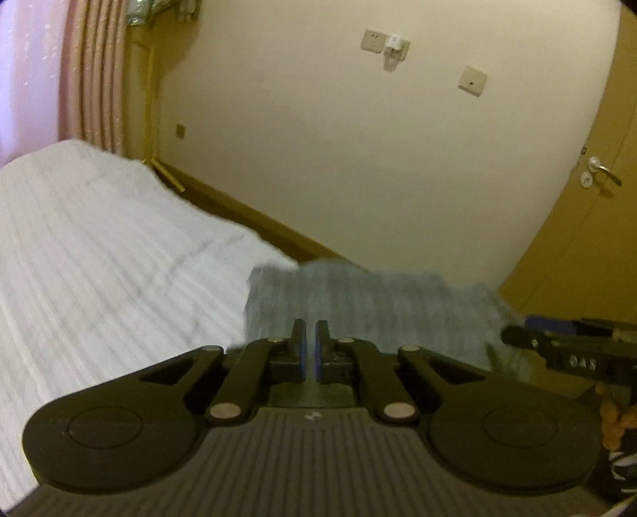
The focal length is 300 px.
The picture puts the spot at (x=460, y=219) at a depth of 1134 millimeters.
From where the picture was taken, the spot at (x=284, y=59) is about 1112 millimeters away.
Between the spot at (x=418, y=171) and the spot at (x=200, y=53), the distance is 1283 millimeters.
